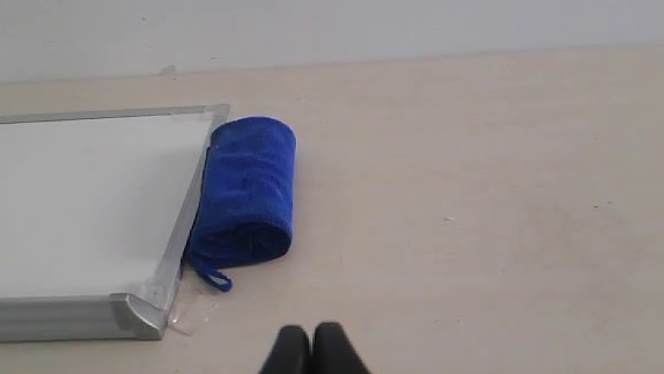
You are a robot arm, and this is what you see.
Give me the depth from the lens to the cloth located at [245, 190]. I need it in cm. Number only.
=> 39.9
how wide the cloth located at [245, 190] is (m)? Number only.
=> 0.069
